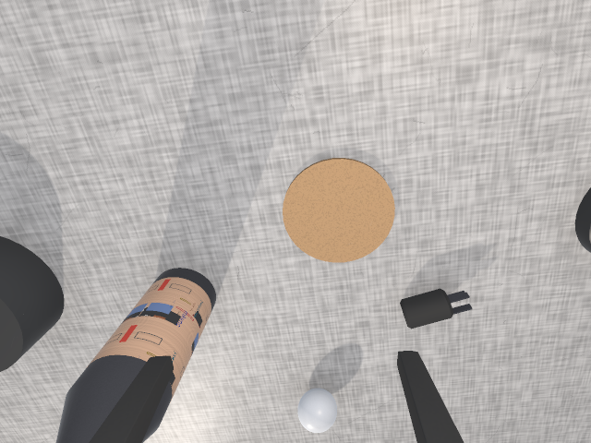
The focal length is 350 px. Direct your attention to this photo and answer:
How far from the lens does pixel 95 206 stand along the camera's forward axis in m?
0.295

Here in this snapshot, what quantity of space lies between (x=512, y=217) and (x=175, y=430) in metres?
0.417

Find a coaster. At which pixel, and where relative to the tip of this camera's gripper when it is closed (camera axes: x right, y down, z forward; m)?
(338,209), offset (0.038, -0.050, 0.173)

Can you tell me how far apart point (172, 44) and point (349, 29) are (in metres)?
0.119

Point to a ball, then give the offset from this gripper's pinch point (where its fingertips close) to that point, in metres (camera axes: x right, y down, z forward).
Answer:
[317, 410], offset (0.024, 0.141, 0.229)

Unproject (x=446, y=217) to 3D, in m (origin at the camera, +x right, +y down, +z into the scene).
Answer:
(0.125, -0.003, 0.275)

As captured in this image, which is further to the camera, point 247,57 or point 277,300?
point 277,300

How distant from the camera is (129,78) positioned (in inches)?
9.91

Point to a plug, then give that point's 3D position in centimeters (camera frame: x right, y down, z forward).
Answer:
(432, 307), at (11.6, 7.3, 28.2)

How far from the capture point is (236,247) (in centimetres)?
30.1

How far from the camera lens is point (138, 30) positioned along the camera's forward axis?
23.9cm

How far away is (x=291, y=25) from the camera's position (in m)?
0.229

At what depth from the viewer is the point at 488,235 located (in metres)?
0.278

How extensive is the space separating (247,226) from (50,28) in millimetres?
186

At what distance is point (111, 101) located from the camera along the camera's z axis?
0.851 ft

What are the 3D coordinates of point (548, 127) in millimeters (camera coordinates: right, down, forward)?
(186, -69, 240)

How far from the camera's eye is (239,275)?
0.312 meters

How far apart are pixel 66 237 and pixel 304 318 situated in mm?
217

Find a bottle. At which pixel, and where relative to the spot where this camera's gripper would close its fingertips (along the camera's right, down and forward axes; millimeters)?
[137, 340], offset (-99, 37, 131)
